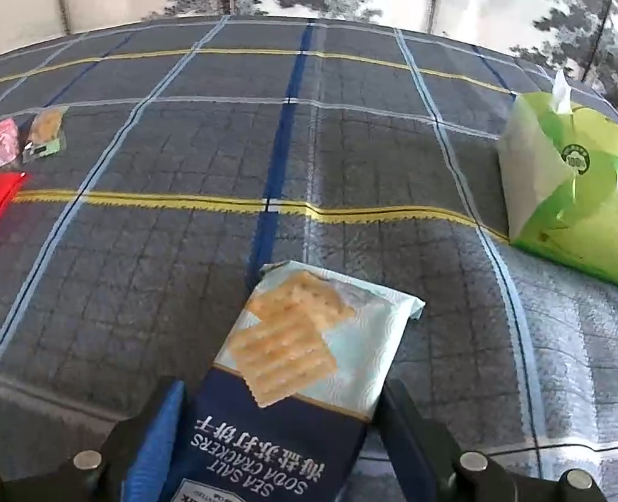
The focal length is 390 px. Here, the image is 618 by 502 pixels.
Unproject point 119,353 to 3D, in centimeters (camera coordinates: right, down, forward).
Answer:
(-6.9, 3.7, 12.5)

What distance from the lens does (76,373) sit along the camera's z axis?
11.8 cm

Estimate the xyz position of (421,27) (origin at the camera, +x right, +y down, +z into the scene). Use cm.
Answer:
(29.7, -57.9, 84.6)

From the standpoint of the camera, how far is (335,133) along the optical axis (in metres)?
0.227

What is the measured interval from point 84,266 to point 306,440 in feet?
0.400

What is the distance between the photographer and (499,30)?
31.65 inches

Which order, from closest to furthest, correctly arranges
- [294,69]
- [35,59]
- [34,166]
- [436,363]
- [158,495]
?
[158,495], [436,363], [34,166], [294,69], [35,59]

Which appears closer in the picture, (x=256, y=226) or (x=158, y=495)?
(x=158, y=495)

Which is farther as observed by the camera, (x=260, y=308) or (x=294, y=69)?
(x=294, y=69)

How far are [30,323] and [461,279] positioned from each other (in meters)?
0.179

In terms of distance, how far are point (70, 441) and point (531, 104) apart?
0.262 meters

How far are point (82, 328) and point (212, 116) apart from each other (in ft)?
0.526

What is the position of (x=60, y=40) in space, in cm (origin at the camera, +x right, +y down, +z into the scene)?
(-34.3, -31.2, 40.4)

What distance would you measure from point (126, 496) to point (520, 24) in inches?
44.90

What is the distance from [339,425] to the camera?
0.098 metres

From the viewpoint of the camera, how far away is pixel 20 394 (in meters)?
0.108

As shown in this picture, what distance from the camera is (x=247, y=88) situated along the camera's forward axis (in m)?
0.266

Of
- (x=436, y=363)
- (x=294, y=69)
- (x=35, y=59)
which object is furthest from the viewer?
(x=35, y=59)

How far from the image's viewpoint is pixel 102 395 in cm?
11.4

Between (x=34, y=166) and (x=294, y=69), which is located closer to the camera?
(x=34, y=166)

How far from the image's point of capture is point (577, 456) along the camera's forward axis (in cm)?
9.6

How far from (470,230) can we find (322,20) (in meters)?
0.370

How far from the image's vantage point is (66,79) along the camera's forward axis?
294 millimetres
